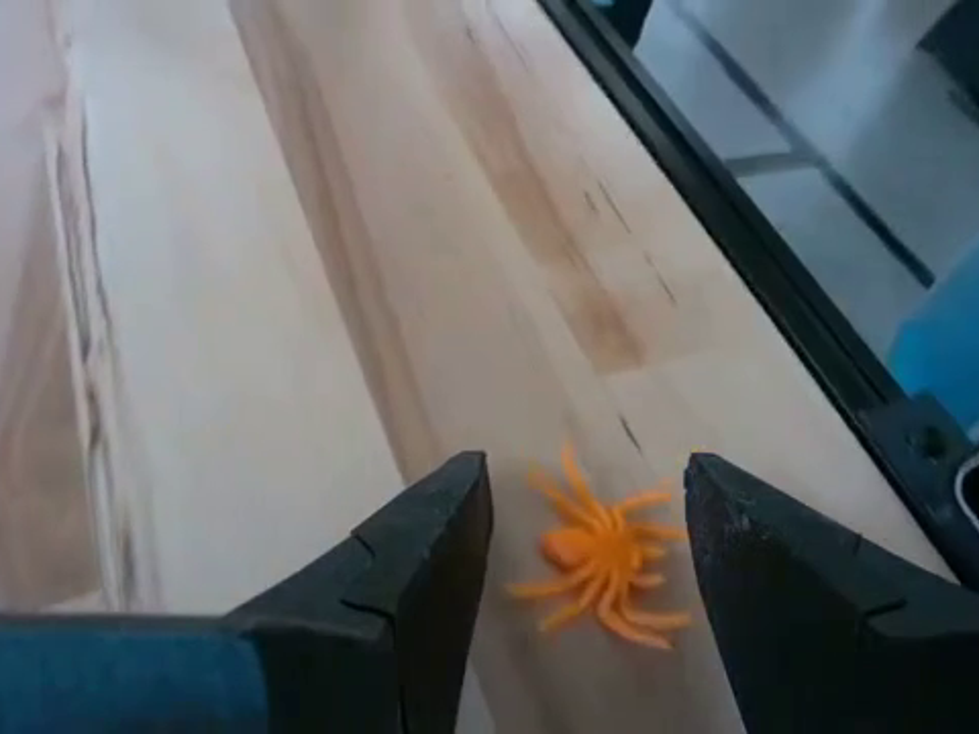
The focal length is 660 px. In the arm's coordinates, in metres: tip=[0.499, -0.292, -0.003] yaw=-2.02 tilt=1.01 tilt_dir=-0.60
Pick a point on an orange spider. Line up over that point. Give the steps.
Orange spider: at (594, 571)
Where the gripper would land: (587, 495)
Error right in the image ≈ 0.001 m
Error up in the image ≈ -0.013 m
Image right, in the arm's axes = (cos(yaw), sin(yaw)) = (cos(-2.02), sin(-2.02)) = (-0.434, -0.901)
Image up, in the arm's axes = (-sin(yaw), cos(yaw)) = (0.901, -0.434)
Move = error right × image right + error up × image up = 0.001 × (-0.434, -0.901) + (-0.013) × (0.901, -0.434) = (-0.012, 0.005) m
Target = tip + move = (0.499, -0.292) + (-0.012, 0.005) = (0.487, -0.287) m
Length of the move = √((-0.012)² + 0.005²) = 0.013 m
Already lined up (within 0.02 m)? 0.013 < 0.02, so yes
